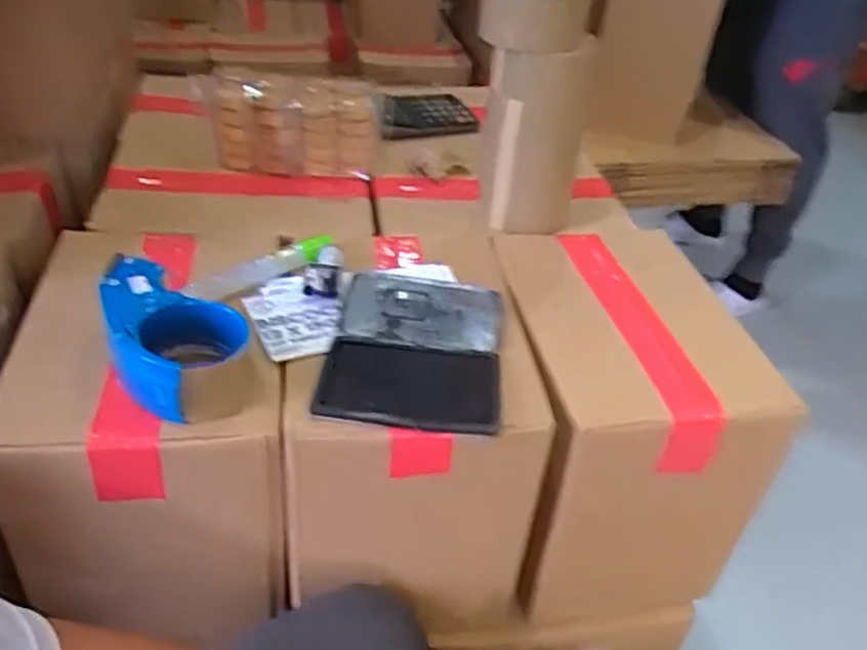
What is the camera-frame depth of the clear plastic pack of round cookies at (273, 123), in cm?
83.8
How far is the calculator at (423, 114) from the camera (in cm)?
97.2
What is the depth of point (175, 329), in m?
0.54
